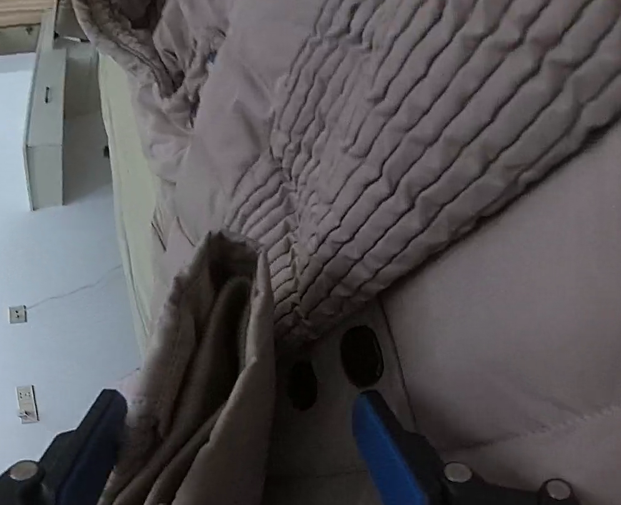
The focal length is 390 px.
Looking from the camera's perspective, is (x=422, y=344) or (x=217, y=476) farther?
(x=422, y=344)

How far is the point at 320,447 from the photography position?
166 mm

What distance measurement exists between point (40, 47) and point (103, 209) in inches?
41.06

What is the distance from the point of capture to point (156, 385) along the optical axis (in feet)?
0.323

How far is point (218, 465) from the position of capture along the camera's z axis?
0.093m

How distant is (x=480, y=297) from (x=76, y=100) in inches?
91.67

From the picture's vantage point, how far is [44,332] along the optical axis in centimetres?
127.9

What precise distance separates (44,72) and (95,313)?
1.283m

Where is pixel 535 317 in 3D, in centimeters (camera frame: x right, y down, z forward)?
(5.9, 1.5, 8.5)

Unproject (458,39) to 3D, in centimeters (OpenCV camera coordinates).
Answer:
(3.9, -5.3, 7.9)

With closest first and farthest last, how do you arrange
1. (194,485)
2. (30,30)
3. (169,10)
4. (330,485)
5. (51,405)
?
(194,485) < (330,485) < (169,10) < (51,405) < (30,30)

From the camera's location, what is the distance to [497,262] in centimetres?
9.5

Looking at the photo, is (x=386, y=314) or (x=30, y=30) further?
(x=30, y=30)

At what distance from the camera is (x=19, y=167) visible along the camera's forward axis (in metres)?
1.494

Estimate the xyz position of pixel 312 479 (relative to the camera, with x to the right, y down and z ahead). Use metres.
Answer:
(0.005, 0.117, 0.172)

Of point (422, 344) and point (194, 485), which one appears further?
point (422, 344)

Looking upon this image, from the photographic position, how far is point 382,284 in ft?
0.414

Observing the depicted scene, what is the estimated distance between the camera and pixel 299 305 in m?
0.154

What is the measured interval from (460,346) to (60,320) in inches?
66.03

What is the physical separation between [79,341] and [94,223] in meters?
0.605

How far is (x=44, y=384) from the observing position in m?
1.188

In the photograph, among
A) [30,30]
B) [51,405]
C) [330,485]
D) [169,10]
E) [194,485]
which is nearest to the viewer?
[194,485]

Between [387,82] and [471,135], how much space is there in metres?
0.030
